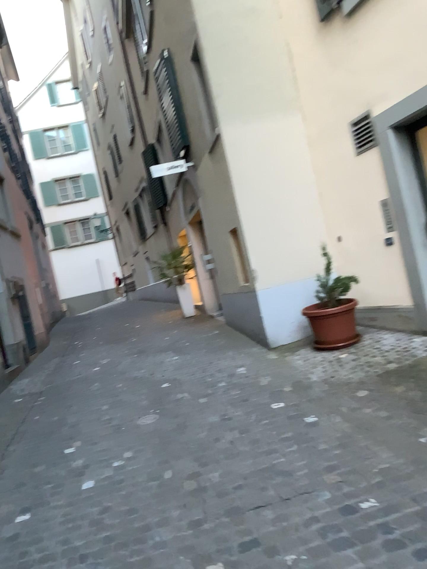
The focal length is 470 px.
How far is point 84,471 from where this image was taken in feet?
10.7

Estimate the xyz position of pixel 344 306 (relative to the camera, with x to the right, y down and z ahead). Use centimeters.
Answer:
(137, 29, 489)

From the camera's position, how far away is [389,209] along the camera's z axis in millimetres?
4723

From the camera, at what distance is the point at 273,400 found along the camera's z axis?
389 centimetres

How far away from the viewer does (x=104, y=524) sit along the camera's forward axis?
253cm

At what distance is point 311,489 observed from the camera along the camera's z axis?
2.48 meters

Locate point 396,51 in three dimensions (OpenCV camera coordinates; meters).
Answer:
(1.68, -2.08, 4.34)

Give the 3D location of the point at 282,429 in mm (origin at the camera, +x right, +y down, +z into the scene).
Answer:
(487, 1050, 3295)

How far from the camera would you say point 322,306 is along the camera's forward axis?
4.96m

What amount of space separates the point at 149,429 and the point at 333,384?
1565 mm

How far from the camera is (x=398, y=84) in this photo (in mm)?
4348

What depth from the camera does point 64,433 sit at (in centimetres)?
409

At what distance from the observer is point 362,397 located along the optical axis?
3.55 meters

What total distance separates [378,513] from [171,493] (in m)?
1.15

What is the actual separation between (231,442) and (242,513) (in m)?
0.85

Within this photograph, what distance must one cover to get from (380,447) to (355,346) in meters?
2.06

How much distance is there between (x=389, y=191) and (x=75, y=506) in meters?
3.80
